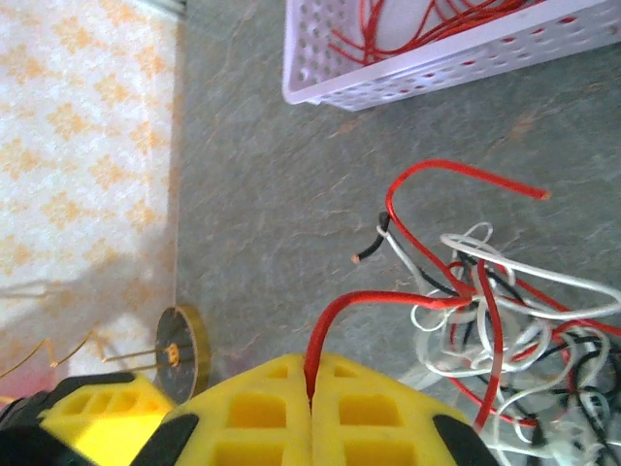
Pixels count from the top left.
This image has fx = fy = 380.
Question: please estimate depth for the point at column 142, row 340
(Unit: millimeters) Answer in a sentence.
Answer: In camera coordinates, the point at column 142, row 340 has a depth of 692 millimeters.

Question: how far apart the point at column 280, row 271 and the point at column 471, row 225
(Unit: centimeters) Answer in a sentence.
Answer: The point at column 471, row 225 lies at a distance from the point at column 280, row 271 of about 22.8 centimeters.

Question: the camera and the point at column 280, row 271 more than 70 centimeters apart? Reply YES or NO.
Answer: NO

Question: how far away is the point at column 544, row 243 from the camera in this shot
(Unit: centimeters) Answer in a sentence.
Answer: Measured from the camera, the point at column 544, row 243 is 24.8 centimeters away.

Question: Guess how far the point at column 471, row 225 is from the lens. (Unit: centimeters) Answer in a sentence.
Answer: The camera sees the point at column 471, row 225 at a depth of 28.4 centimeters.

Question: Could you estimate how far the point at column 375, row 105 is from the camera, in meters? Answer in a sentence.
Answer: The depth of the point at column 375, row 105 is 0.344 meters.

